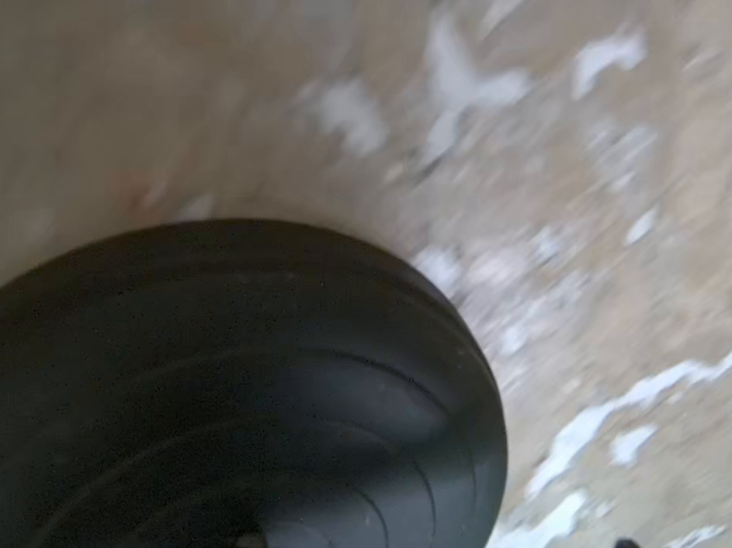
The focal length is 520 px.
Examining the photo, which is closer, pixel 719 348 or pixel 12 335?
pixel 12 335

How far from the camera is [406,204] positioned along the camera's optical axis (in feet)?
0.278

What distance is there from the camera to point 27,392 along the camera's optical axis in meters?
0.075

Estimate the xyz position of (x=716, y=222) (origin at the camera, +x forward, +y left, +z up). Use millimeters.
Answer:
(104, -77, 11)

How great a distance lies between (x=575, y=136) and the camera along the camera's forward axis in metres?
0.087

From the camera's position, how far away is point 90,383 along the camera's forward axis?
76mm

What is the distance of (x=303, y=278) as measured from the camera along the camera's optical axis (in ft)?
0.256

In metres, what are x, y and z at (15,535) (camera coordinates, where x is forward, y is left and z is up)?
(0.082, 0.048, -0.035)

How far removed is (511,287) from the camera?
9.7cm

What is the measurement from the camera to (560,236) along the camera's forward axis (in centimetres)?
9.5

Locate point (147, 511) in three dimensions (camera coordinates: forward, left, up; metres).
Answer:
(0.085, 0.032, -0.034)

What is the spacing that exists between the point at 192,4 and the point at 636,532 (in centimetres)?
16.8

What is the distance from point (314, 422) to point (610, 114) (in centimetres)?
7.0

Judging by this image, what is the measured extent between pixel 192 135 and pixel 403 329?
4.0cm

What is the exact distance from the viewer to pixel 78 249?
0.076 metres

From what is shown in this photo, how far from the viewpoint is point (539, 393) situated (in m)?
0.111

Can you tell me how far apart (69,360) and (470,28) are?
0.227ft

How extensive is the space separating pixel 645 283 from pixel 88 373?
0.102m

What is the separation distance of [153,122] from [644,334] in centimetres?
10.4

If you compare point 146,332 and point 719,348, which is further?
point 719,348

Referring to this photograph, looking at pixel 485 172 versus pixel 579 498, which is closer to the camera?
pixel 485 172
